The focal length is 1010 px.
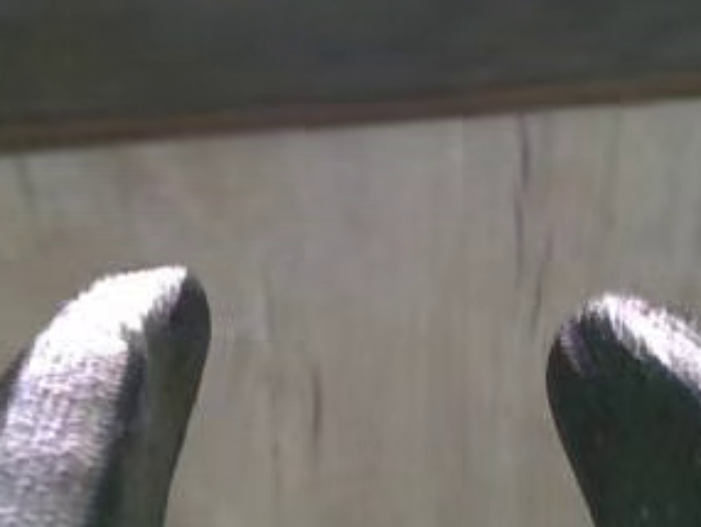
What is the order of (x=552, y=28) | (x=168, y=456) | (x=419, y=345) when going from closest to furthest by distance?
(x=168, y=456) < (x=552, y=28) < (x=419, y=345)

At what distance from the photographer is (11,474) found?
0.064m

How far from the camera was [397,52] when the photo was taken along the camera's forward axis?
41.3 centimetres

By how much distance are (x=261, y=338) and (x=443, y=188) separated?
0.393 feet

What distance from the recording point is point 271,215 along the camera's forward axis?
0.466m

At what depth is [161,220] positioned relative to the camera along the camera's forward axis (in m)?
0.463

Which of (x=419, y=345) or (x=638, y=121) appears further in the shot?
(x=419, y=345)

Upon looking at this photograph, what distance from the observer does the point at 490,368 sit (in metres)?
0.524

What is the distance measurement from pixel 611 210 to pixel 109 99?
0.237m

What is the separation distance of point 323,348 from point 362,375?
27 mm

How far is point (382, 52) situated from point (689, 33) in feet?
0.424

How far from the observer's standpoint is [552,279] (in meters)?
0.498

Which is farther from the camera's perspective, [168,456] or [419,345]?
[419,345]

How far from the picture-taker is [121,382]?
2.89 inches

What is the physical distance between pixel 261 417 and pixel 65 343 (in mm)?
459

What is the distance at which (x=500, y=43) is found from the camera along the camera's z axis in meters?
0.414

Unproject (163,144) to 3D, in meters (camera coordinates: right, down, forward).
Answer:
(-0.084, -0.053, 0.441)

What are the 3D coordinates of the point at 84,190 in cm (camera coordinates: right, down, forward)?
(-12.1, -3.3, 45.1)

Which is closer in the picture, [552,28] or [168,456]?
[168,456]

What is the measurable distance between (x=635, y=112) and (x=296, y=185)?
15.6 centimetres

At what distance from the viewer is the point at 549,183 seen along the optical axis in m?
0.468

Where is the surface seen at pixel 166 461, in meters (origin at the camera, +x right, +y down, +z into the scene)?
(-0.016, 0.017, 0.085)

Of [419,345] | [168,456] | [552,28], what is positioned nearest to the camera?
[168,456]
